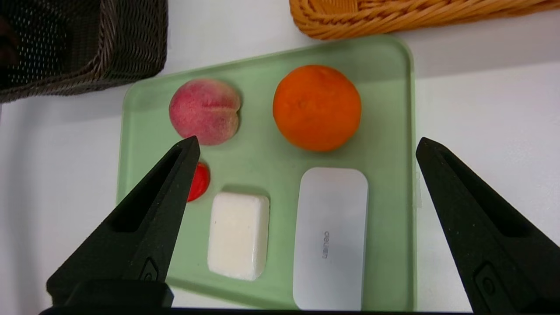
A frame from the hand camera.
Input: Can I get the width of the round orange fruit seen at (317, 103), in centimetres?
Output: 7.3
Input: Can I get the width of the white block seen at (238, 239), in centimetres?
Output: 6.1
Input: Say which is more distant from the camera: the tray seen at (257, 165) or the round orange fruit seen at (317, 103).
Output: tray
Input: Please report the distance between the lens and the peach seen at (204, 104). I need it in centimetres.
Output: 27.4
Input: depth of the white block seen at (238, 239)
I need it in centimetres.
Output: 28.6
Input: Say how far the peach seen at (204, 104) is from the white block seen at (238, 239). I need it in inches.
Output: 5.4
